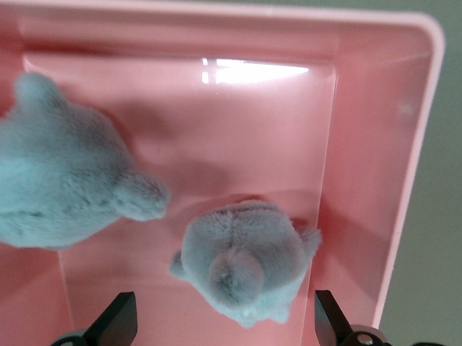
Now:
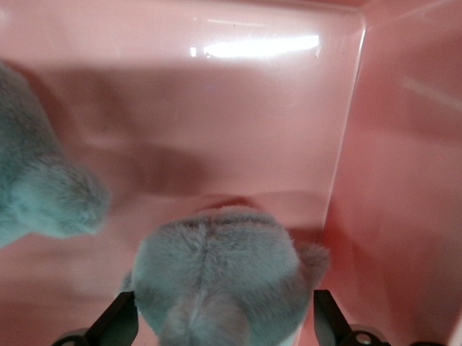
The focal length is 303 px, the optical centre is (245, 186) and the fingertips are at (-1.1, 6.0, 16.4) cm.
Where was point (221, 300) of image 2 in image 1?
[245, 254]
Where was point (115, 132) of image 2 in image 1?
[165, 152]
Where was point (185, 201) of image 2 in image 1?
[215, 199]
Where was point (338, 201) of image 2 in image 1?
[327, 196]
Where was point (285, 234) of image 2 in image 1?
[286, 217]
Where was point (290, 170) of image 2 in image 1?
[290, 174]
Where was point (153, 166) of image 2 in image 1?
[192, 175]
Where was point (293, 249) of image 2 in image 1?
[292, 227]
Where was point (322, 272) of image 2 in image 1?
[315, 245]
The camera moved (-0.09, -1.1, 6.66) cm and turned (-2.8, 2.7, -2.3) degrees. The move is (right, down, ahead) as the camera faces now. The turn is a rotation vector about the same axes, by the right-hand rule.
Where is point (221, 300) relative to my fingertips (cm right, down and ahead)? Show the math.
Match in image 1: (245, 254)
Lens distortion: small
With the camera's turn undone = (245, 254) rotated by (2.8, -2.7, 2.3) degrees = (228, 238)
Shift in y = 238 - 300 = -62 px
Pixels from centre = 238 - 186 = 52 px
Depth = (focal length · move down - pixels from centre · move ahead) / shift = (303 · (-1.1) - 52 · 6.66) / (-62) = (-333.3 - 346.32) / (-62) = -679.62 / (-62) = 11.0 cm
Right of the camera = (x - centre x) · depth / focal length = (221 - 245) · 11.0 / 303 = -0.9 cm
Down from the camera = (y - centre y) · depth / focal length = (300 - 186) · 11.0 / 303 = 4.1 cm
Offset = (right, down, depth) - fingertips = (-0.9, 4.1, 11.0) - (-1.1, 6.0, 16.4) = (0.2, -1.9, -5.4) cm
Between the fingers? no
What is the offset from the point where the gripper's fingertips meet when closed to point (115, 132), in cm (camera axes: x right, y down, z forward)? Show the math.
Match in image 1: (165, 152)
Lens distortion: small
With the camera's turn undone = (165, 152) rotated by (2.8, -2.7, 2.3) degrees = (151, 133)
Shift in x = 151 - 115 = 36 px
Pixels from centre = 151 - 245 = -94 px
Depth = (focal length · move right - pixels from centre · move ahead) / shift = (303 · (-0.09) - (-94) · 6.66) / 36 = (-27.27 - (-626.04)) / 36 = 598.77 / 36 = 16.6 cm
Right of the camera = (x - centre x) · depth / focal length = (115 - 245) · 16.6 / 303 = -7.1 cm
Down from the camera = (y - centre y) · depth / focal length = (132 - 186) · 16.6 / 303 = -3.0 cm
Offset = (right, down, depth) - fingertips = (-7.1, -3.0, 16.6) - (-1.1, 6.0, 16.4) = (-6.0, -9.0, 0.2) cm
Between the fingers? no
